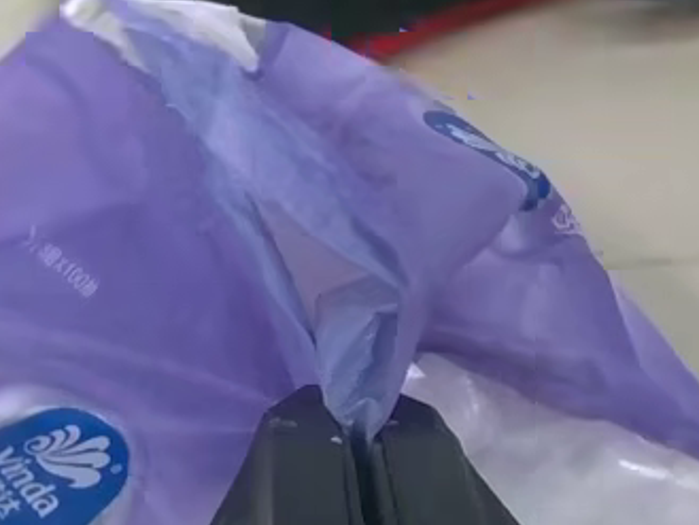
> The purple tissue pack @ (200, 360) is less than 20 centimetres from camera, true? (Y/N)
Y
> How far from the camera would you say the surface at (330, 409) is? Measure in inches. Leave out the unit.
3.3
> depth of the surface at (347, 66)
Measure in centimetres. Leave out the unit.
14.3
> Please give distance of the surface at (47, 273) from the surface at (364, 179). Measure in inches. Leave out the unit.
2.3
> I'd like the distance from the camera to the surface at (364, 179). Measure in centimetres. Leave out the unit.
11.8
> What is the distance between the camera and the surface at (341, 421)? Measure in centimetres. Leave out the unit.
8.2
